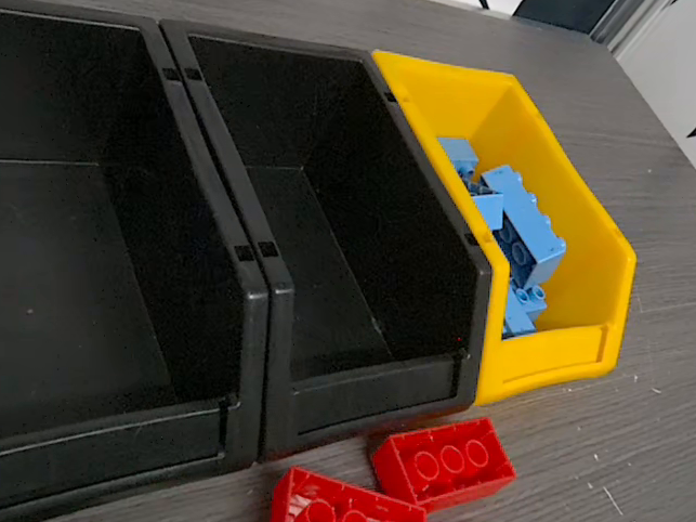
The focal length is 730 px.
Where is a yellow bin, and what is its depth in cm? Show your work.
Position in the image: (456, 104)
Opposite edges: (480, 70), (570, 380)
Apparent span = sqrt((570 - 480)^2 + (380 - 70)^2) = 323 px
Actual span: about 19.1 cm
Distance from the camera = focal length * actual span / apparent span = 730 * 19.1 / 323 = 43.2 cm
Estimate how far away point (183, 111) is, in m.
0.300
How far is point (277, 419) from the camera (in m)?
0.279
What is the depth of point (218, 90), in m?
0.375
